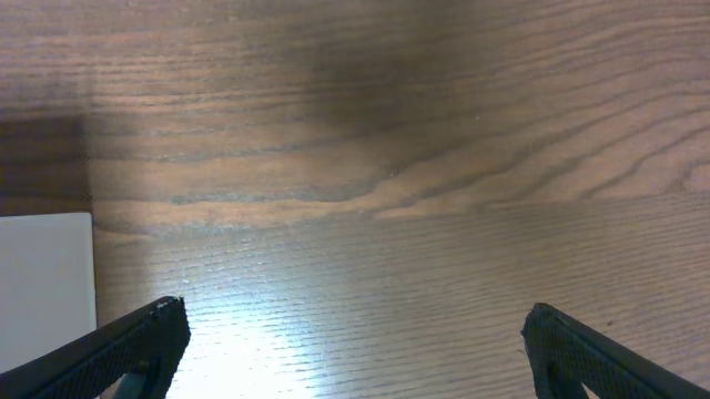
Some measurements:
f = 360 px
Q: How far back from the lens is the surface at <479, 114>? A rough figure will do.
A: About 24 centimeters
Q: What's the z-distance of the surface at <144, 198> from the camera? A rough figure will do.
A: About 22 centimeters
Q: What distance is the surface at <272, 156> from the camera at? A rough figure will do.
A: About 23 centimeters
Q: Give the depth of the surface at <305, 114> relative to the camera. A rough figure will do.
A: About 23 centimeters
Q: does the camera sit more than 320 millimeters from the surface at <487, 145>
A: No
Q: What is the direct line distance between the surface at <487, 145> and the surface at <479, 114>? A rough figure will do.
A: About 2 centimeters
